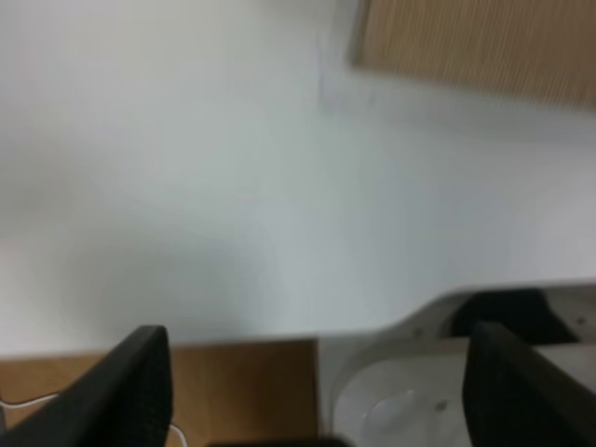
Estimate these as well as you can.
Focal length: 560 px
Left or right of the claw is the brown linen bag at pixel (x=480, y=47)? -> Right.
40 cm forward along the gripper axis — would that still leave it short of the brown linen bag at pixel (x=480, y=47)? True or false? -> False.
